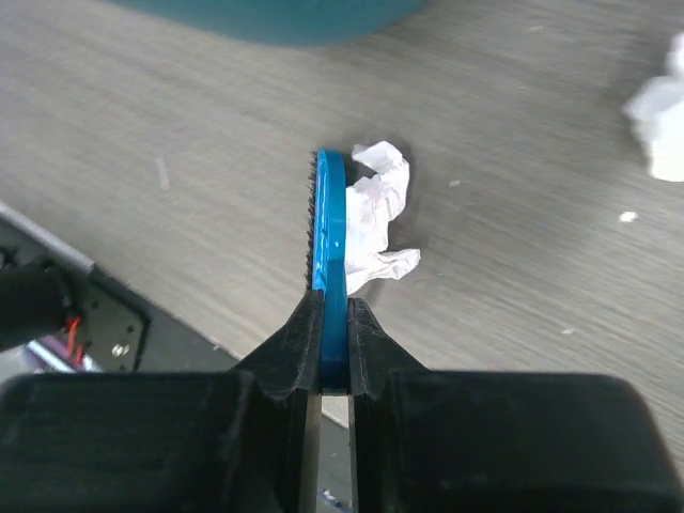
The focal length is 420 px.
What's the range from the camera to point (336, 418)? In camera coordinates, point (336, 418) has a depth of 27.8 centimeters.
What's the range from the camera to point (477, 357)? In camera coordinates, point (477, 357) has a depth of 23.1 centimeters.
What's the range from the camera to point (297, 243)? In camera coordinates, point (297, 243) has a depth of 26.1 centimeters.
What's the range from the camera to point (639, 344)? In camera coordinates, point (639, 344) has a depth of 19.9 centimeters.
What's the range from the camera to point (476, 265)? In camera coordinates, point (476, 265) has a depth of 22.1 centimeters.
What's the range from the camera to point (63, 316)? In camera coordinates, point (63, 316) has a depth of 34.2 centimeters.
